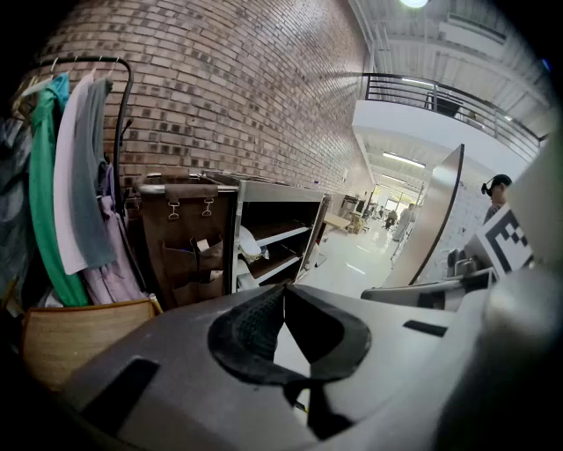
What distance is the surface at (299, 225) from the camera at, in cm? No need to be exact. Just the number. 108
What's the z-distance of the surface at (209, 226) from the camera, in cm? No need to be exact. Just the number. 44
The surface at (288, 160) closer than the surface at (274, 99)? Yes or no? No
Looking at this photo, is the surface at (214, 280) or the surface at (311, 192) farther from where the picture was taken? surface at (311, 192)
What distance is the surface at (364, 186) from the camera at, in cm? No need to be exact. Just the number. 467
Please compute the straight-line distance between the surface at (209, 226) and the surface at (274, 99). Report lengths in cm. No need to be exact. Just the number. 113
